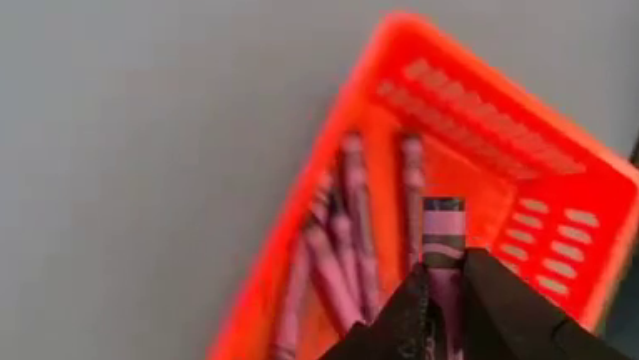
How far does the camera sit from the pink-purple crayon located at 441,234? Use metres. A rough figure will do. The pink-purple crayon located at 441,234 sits 0.10m from the camera.
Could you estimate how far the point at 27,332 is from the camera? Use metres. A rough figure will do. The distance from the camera to the point at 27,332 is 0.19m.
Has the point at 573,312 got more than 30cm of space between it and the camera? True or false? False.
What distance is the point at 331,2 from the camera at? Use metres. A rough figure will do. The camera is separated from the point at 331,2 by 0.21m.
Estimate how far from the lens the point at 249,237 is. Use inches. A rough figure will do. In this image, the depth of the point at 249,237 is roughly 8in.
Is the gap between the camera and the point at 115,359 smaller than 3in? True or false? False.
